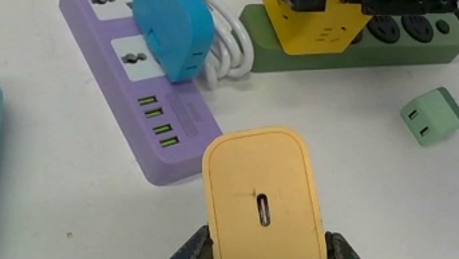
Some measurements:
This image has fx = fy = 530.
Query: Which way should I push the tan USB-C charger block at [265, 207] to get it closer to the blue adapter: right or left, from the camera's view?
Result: left
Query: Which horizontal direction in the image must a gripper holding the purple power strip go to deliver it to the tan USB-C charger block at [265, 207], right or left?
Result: right
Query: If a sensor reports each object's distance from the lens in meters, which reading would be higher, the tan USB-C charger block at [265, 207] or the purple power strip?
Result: the purple power strip
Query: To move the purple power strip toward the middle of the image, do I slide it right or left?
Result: right
